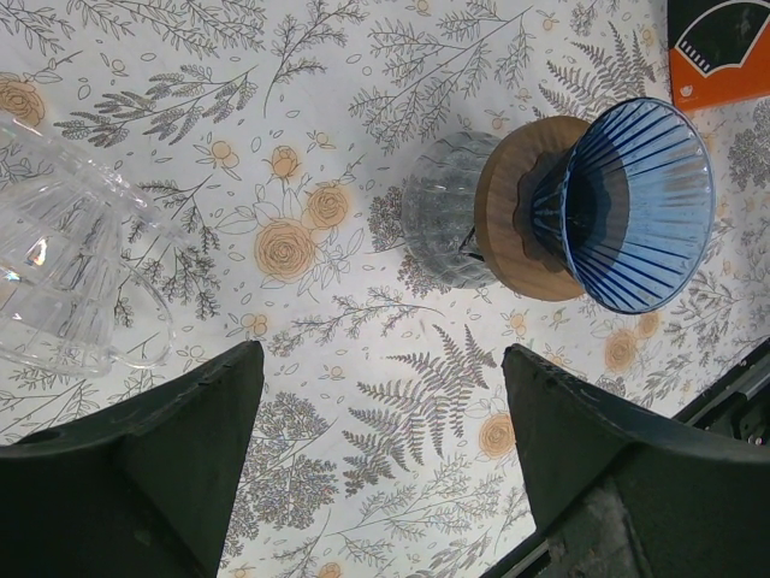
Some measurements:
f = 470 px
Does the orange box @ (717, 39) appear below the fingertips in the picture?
no

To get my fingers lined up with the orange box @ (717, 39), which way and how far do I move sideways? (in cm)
right by 26.5 cm

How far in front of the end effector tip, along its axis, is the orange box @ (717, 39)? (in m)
0.316 m

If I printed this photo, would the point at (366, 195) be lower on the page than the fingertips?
no

